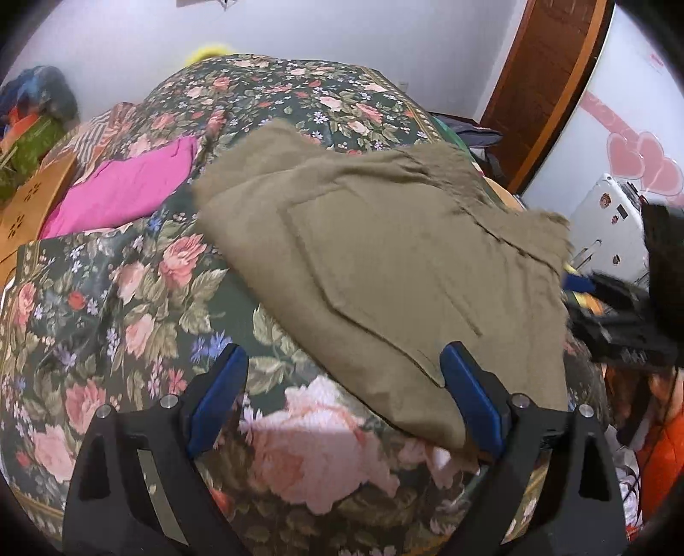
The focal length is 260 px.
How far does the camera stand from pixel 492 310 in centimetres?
11.8

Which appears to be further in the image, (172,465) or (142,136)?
(142,136)

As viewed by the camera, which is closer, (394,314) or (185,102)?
(394,314)

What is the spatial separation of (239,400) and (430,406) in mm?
81

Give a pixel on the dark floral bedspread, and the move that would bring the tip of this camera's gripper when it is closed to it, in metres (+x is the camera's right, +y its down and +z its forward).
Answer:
[128,299], offset (-0.175, -0.016, 0.031)

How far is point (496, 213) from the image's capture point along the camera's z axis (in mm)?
152

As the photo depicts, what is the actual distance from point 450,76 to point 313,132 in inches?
76.73

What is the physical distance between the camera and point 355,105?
38.0cm

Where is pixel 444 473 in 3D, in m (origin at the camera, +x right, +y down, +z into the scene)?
(0.043, 0.083, 0.082)

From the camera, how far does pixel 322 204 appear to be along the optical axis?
0.139 metres

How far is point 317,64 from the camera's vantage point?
20.36 inches

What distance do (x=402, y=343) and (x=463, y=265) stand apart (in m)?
0.056

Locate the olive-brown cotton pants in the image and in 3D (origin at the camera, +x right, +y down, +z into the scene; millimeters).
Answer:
(384, 265), at (19, -5, 122)

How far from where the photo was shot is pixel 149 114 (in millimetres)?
384

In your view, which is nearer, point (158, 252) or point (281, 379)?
point (281, 379)

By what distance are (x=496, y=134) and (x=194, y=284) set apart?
5.598 feet

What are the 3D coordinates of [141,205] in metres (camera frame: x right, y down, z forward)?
(-0.234, -0.082, 0.231)

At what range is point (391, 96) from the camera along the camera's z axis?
43.5cm

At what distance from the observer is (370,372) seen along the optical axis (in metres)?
0.098
